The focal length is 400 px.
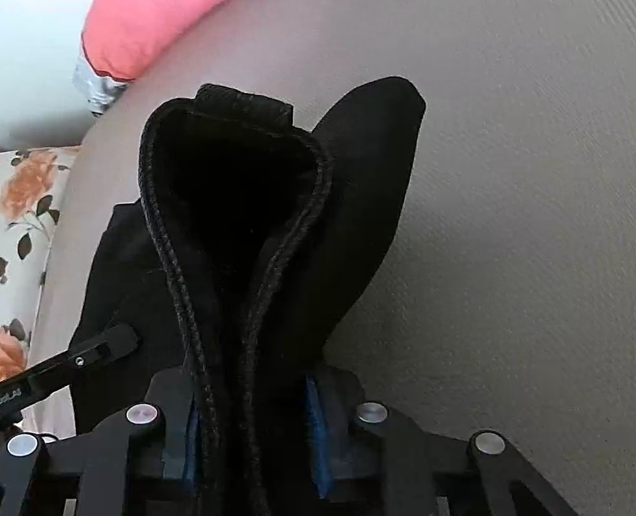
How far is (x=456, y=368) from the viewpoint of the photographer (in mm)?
151

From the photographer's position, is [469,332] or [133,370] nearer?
[469,332]

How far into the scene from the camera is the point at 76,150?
2.395ft

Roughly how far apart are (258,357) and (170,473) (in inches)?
1.37

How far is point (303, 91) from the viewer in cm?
26.2

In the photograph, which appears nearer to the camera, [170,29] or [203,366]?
[203,366]

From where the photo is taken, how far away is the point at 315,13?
281 millimetres

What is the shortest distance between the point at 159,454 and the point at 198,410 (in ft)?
0.049

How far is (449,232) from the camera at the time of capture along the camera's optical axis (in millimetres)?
170

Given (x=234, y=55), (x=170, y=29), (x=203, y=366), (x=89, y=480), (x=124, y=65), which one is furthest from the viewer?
(x=124, y=65)

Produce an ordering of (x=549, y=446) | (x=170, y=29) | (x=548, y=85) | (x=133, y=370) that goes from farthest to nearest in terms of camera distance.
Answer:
(x=170, y=29) > (x=133, y=370) > (x=548, y=85) > (x=549, y=446)

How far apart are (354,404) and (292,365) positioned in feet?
0.061

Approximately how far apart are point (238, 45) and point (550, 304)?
14.08 inches

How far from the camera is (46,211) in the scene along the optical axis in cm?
66.7

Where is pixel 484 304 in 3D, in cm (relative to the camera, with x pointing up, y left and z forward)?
(-1.9, -6.8, 15.1)

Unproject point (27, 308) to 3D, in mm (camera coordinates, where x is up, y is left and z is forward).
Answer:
(-105, 541, 606)

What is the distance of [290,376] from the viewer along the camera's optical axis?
97 millimetres

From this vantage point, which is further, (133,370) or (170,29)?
(170,29)

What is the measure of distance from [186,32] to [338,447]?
55.9 cm

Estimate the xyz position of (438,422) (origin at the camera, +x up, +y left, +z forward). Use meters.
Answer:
(-0.066, -0.051, 0.148)

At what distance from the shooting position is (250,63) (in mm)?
325

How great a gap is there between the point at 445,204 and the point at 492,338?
0.207ft

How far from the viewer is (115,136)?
540mm
